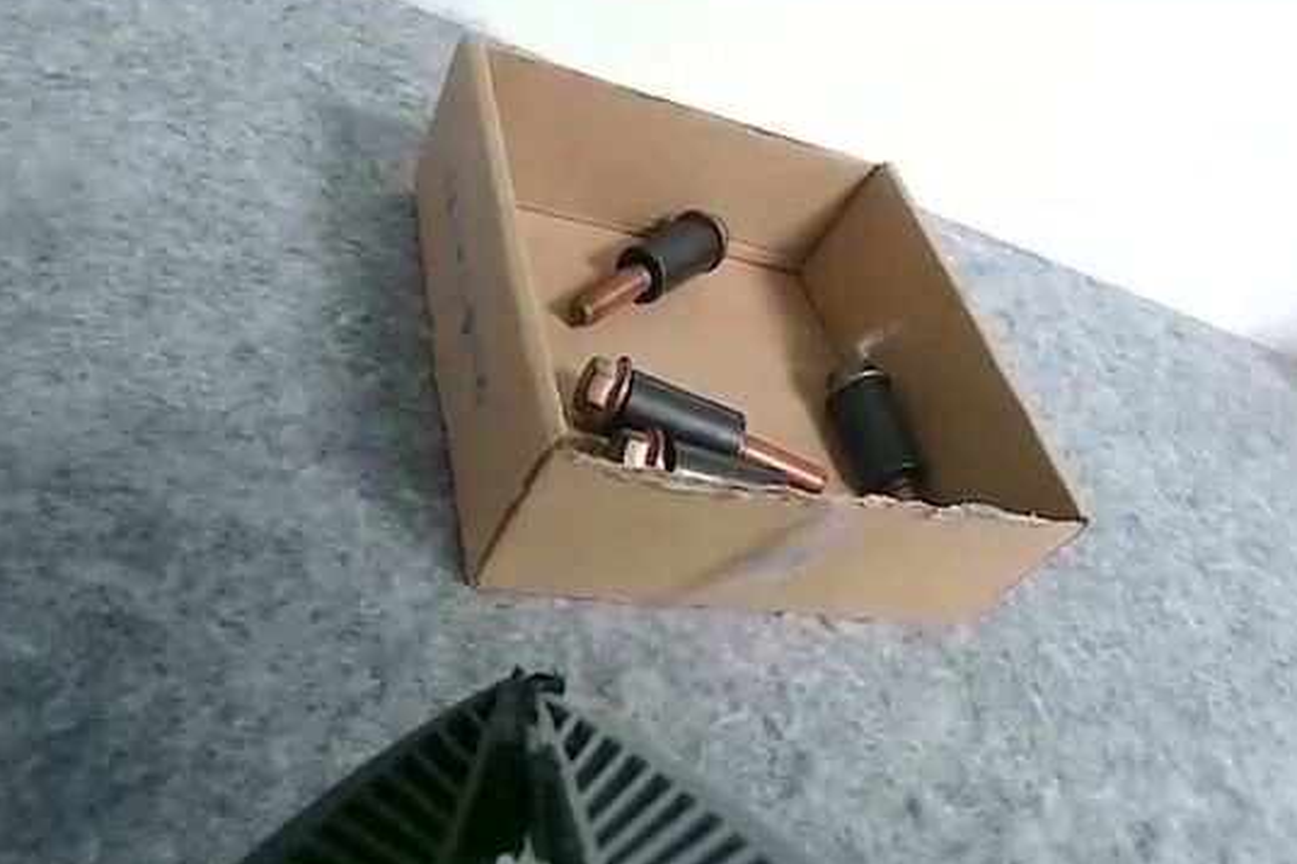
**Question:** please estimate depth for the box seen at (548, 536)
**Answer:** About 23.1 centimeters.

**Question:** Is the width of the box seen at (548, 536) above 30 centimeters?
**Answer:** No.

